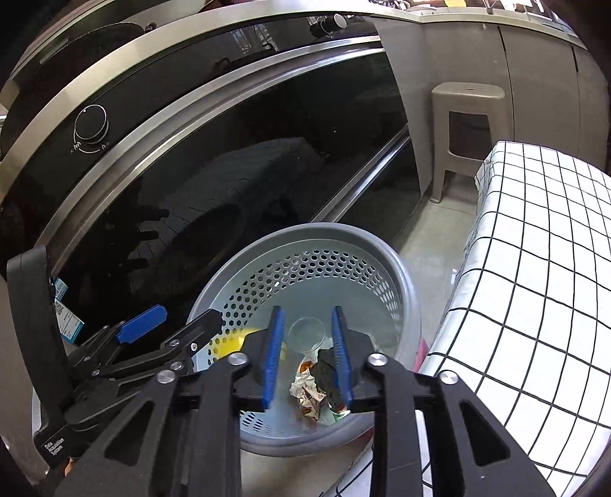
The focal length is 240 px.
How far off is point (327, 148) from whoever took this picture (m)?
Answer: 0.398 m
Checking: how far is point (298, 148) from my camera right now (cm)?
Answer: 35.5 cm
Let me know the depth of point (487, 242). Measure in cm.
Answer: 19.6 cm
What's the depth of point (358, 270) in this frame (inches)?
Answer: 11.7 in
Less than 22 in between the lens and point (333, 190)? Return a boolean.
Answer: True
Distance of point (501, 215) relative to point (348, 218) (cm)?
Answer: 33.5 cm
